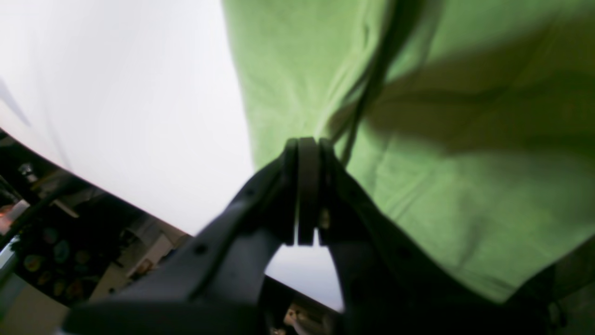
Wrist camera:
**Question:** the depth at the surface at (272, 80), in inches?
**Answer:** About 5.6 inches

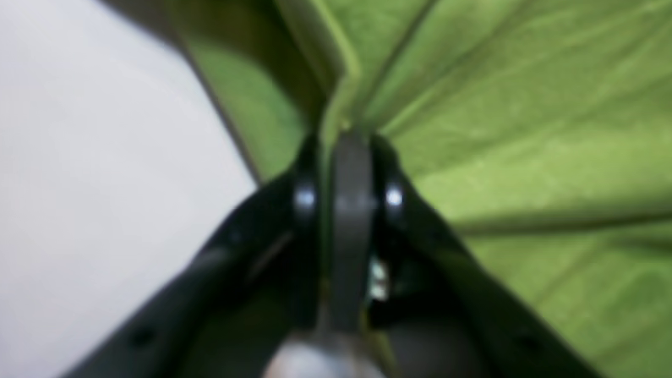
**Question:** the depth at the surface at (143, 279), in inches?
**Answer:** About 4.4 inches

